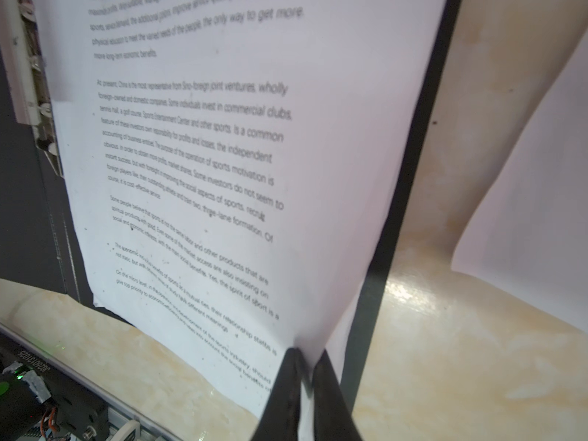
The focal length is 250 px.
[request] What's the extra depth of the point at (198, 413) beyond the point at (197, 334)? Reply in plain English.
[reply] 5.2 centimetres behind.
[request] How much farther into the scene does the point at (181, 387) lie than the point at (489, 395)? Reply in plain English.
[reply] It's 9.3 centimetres farther away.
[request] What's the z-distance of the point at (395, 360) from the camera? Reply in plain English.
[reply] 13.2 centimetres from the camera.
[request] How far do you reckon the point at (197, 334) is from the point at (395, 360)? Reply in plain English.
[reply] About 12.0 centimetres apart.
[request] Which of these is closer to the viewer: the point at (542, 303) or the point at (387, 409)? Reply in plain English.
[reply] Pretty sure it's the point at (542, 303).
